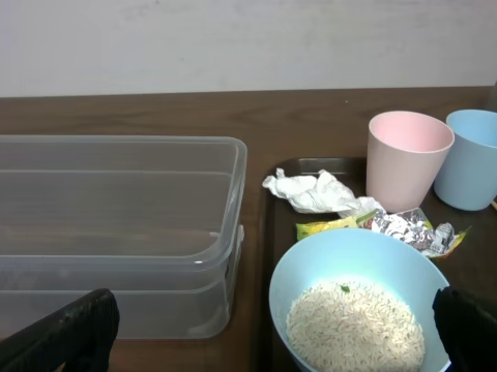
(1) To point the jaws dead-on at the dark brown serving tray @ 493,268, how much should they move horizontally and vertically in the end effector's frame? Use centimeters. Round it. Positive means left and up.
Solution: (-19, -12)
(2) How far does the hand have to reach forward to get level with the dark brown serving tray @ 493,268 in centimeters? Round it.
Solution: 16
